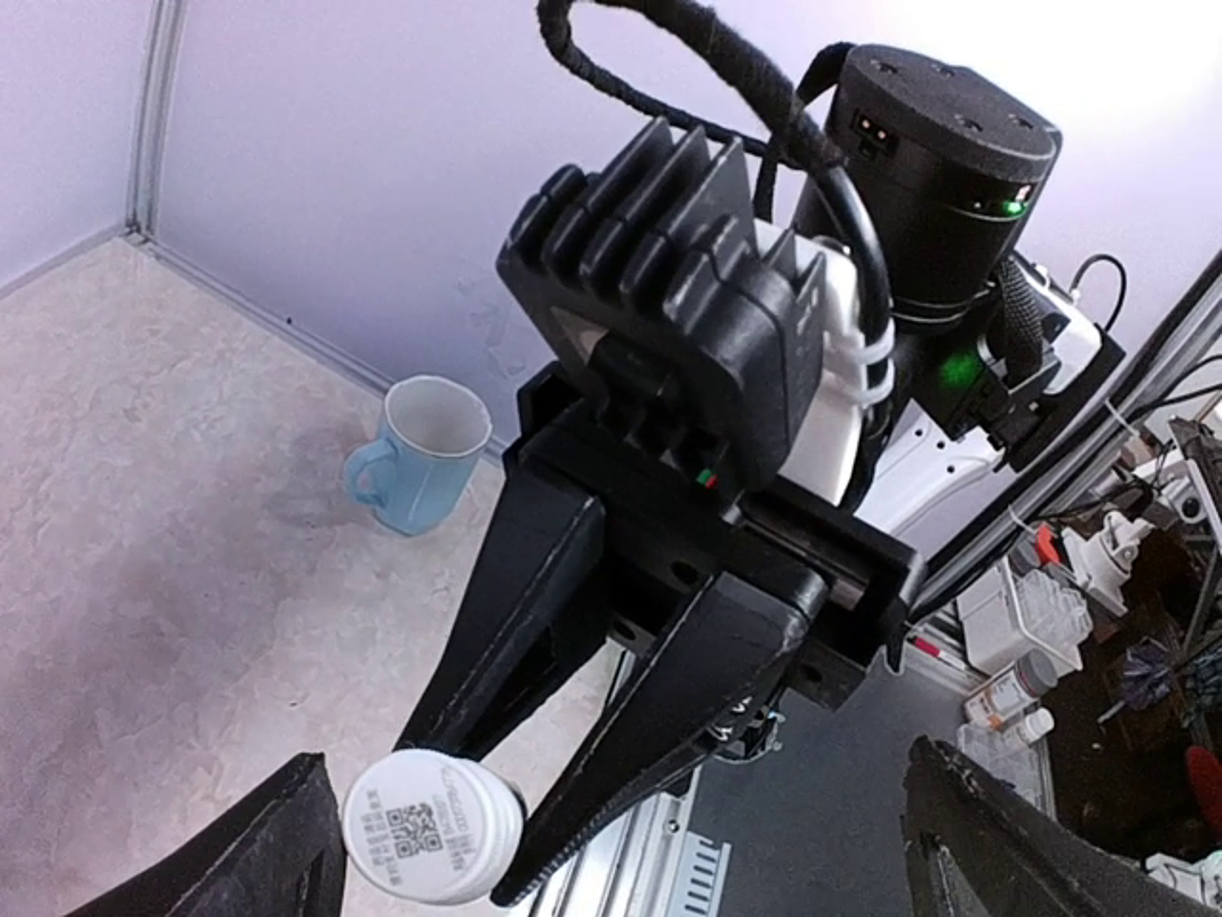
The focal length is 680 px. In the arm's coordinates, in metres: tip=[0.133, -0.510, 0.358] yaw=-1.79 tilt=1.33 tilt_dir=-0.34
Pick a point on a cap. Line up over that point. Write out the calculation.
Cap: at (434, 820)
Where the gripper would land: (567, 831)
Gap right in the image ≈ -0.025 m
Gap up in the image ≈ -0.004 m
Image right, in the arm's axes = (cos(yaw), sin(yaw)) = (cos(-1.79), sin(-1.79)) = (-0.217, -0.976)
Image up, in the arm's axes = (-sin(yaw), cos(yaw)) = (0.976, -0.217)
Move = gap right * image right + gap up * image up = -0.025 * (-0.217, -0.976) + (-0.004) * (0.976, -0.217) = (0.002, 0.025) m
Target = tip + move = (0.133, -0.510) + (0.002, 0.025) = (0.135, -0.485) m
Length of the move = sqrt(0.002^2 + 0.025^2) = 0.025 m
Lined up to begin with (within 0.02 m)? 0.025 >= 0.02, so no
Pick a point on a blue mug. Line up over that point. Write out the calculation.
Blue mug: at (413, 472)
Where the gripper would land: (567, 831)
Gap right in the image ≈ -0.038 m
Gap up in the image ≈ 0.308 m
Image right, in the arm's axes = (cos(yaw), sin(yaw)) = (cos(-1.79), sin(-1.79)) = (-0.217, -0.976)
Image up, in the arm's axes = (-sin(yaw), cos(yaw)) = (0.976, -0.217)
Move = gap right * image right + gap up * image up = -0.038 * (-0.217, -0.976) + 0.308 * (0.976, -0.217) = (0.309, -0.030) m
Target = tip + move = (0.133, -0.510) + (0.309, -0.030) = (0.442, -0.540) m
Length of the move = sqrt(0.309^2 + (-0.030)^2) = 0.310 m
Lined up to begin with (within 0.02 m)? 0.310 >= 0.02, so no
